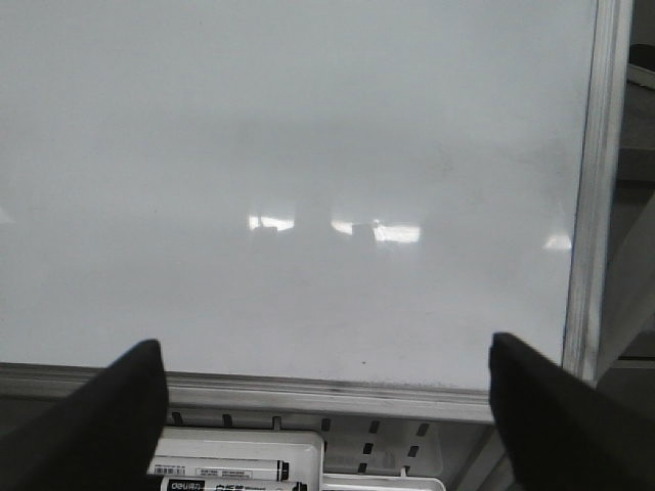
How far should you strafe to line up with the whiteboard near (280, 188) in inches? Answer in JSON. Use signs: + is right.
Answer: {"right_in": -1.1}
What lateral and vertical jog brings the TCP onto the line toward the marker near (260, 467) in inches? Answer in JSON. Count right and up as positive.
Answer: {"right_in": -2.2, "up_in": -9.8}
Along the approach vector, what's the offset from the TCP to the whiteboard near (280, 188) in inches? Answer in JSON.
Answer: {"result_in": 6.9}
